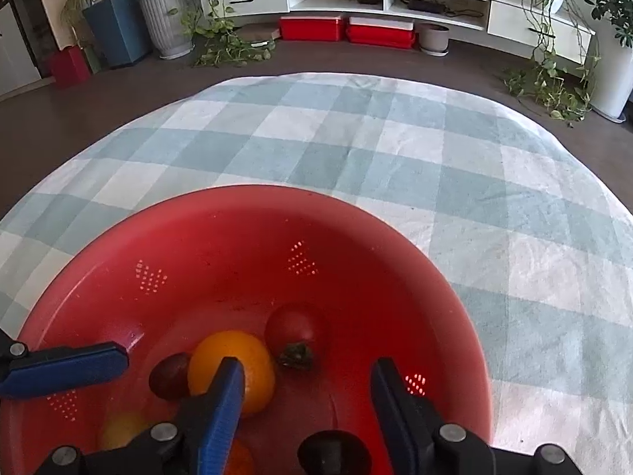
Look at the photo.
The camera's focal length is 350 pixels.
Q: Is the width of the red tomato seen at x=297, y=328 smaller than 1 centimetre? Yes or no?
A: no
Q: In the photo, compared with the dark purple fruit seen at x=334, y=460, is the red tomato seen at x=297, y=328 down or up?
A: up
